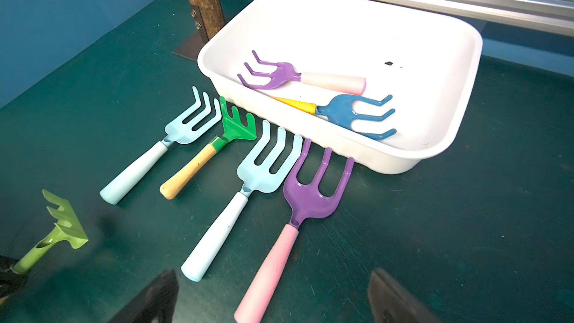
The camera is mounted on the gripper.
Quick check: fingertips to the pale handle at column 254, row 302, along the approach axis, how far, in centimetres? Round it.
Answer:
8 centimetres
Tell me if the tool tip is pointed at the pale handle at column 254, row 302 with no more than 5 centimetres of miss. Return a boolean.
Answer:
False
